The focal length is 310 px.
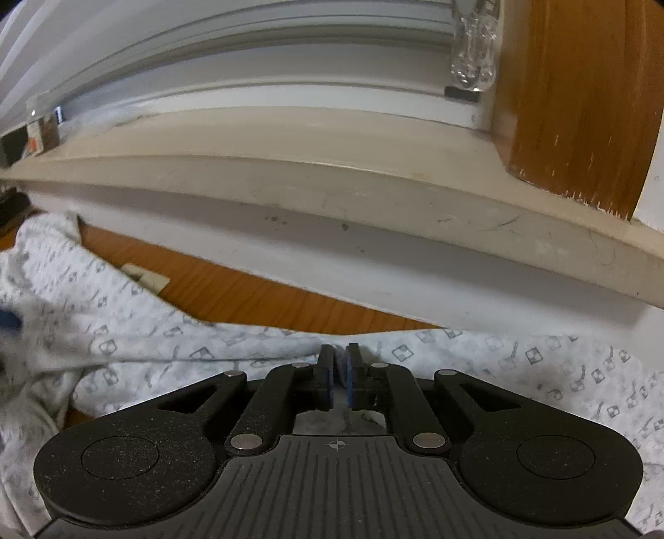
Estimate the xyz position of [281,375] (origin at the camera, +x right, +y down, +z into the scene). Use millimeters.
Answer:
(-17, 29, 89)

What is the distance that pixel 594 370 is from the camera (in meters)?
0.151

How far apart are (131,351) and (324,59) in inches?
10.68

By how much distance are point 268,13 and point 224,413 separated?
0.321 meters

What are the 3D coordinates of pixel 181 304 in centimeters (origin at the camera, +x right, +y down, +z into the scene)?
(-10.9, 1.8, 19.5)

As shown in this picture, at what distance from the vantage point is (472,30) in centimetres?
15.4

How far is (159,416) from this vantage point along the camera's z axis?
0.057 m

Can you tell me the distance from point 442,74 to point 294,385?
248 mm

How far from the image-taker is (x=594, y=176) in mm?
113

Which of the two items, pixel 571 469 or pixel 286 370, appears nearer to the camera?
pixel 571 469

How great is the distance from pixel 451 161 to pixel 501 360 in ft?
0.382

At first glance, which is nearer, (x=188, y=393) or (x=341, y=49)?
(x=188, y=393)

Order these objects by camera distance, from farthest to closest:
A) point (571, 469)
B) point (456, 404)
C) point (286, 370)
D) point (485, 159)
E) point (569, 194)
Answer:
point (485, 159) > point (569, 194) > point (286, 370) > point (456, 404) > point (571, 469)

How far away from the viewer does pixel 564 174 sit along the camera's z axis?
121 mm

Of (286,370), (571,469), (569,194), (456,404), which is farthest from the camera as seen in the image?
(569,194)

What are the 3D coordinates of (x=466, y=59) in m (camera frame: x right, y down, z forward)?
(0.089, -0.155, 0.171)

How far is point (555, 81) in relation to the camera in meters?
0.099

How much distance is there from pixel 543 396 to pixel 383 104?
251mm

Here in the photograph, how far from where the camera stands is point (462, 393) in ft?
0.256

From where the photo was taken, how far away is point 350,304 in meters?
0.208

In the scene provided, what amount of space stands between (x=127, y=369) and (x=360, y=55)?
11.40 inches

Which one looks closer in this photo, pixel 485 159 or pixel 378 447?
pixel 378 447

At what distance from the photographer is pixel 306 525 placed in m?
0.034
